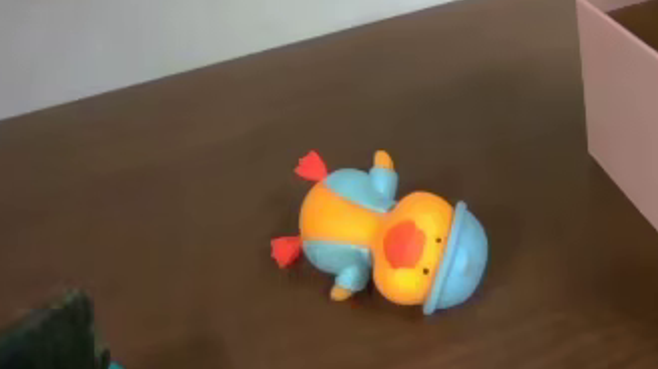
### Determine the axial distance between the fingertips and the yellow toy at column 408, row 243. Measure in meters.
around 0.161 meters

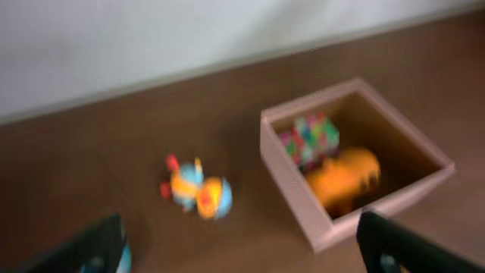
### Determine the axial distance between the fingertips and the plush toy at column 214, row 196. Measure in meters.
around 0.213 meters

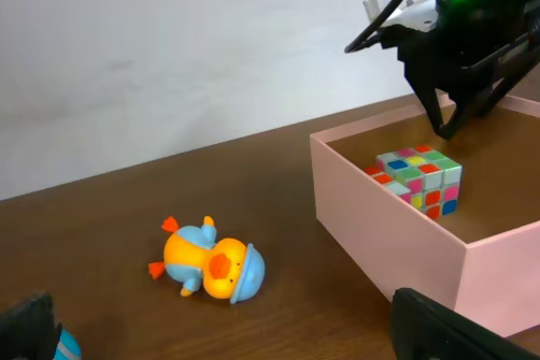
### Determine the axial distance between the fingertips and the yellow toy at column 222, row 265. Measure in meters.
around 0.161 meters

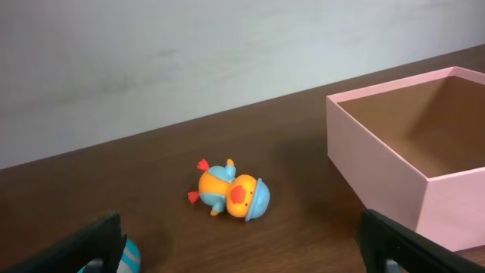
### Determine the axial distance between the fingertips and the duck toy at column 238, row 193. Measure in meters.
around 0.162 meters

